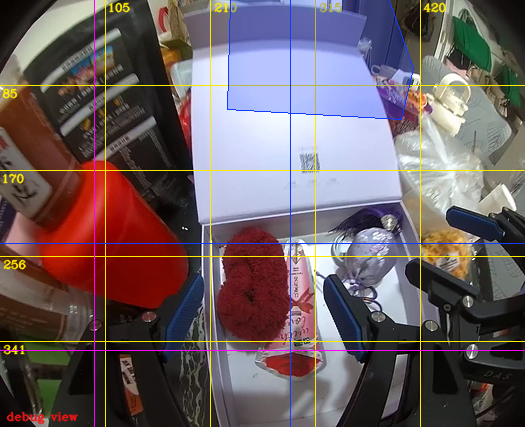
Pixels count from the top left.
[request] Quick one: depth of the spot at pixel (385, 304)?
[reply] Measured from the camera, the spot at pixel (385, 304) is 18.8 cm away.
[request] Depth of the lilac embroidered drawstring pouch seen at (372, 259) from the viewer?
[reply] Judging by eye, the lilac embroidered drawstring pouch seen at (372, 259) is 16.1 cm from the camera.
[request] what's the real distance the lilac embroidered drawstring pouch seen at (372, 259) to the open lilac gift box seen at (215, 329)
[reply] A string stretched from the lilac embroidered drawstring pouch seen at (372, 259) to the open lilac gift box seen at (215, 329) would measure 15.5 cm.
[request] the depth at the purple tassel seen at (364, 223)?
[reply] The distance from the camera to the purple tassel seen at (364, 223) is 20.0 cm.
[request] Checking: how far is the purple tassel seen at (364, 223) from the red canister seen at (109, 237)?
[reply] The actual distance between the purple tassel seen at (364, 223) and the red canister seen at (109, 237) is close to 23.1 cm.
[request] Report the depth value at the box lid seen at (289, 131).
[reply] In camera coordinates, the box lid seen at (289, 131) has a depth of 18.0 cm.
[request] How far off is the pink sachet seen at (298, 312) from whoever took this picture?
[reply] The pink sachet seen at (298, 312) sits 18.5 cm from the camera.
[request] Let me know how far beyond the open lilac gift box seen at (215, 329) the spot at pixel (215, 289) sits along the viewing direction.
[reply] Subtracting the depth of the open lilac gift box seen at (215, 329) from that of the spot at pixel (215, 289) gives 2.5 cm.
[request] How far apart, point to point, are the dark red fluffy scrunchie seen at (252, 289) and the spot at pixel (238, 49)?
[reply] The dark red fluffy scrunchie seen at (252, 289) and the spot at pixel (238, 49) are 26.2 cm apart.
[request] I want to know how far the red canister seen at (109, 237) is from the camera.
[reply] The camera sees the red canister seen at (109, 237) at a depth of 9.9 cm.
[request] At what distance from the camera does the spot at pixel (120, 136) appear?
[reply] The distance from the camera to the spot at pixel (120, 136) is 14.0 cm.
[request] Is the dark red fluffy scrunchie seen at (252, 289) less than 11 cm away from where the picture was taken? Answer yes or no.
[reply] No.
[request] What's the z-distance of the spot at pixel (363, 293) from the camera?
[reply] The camera is separated from the spot at pixel (363, 293) by 19.6 cm.
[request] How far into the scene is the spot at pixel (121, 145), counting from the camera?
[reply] The distance from the camera to the spot at pixel (121, 145) is 14.6 cm.
